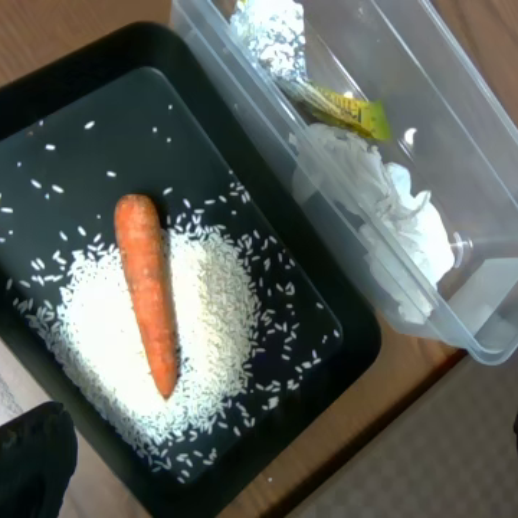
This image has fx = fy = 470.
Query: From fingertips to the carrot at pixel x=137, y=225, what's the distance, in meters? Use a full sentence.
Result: The Euclidean distance from the gripper fingertips to the carrot at pixel x=137, y=225 is 0.220 m.
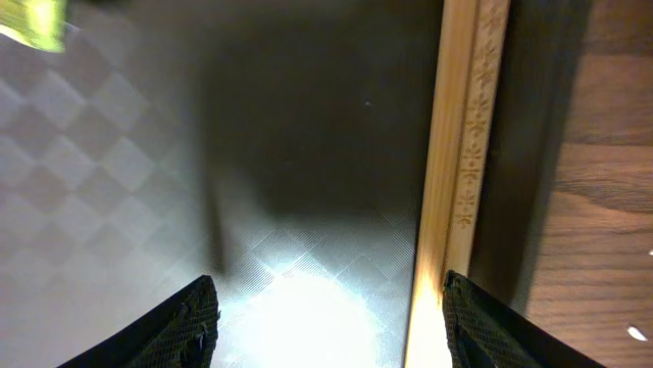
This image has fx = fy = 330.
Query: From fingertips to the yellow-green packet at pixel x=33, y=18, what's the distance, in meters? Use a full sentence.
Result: The Euclidean distance from the gripper fingertips to the yellow-green packet at pixel x=33, y=18 is 0.106 m.
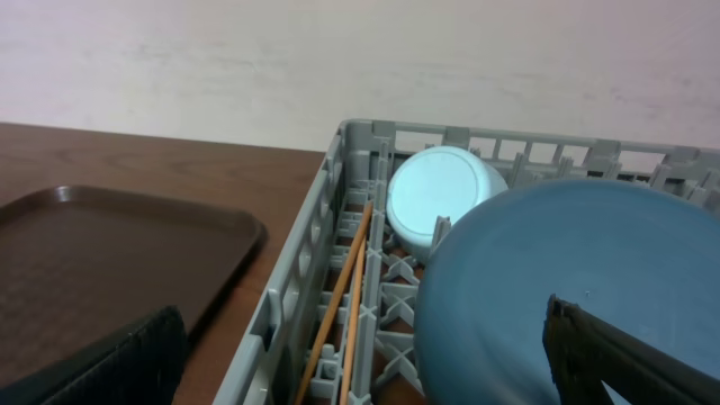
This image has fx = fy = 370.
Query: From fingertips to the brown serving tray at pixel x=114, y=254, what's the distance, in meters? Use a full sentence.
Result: The Euclidean distance from the gripper fingertips to the brown serving tray at pixel x=114, y=254 is 0.369 m.
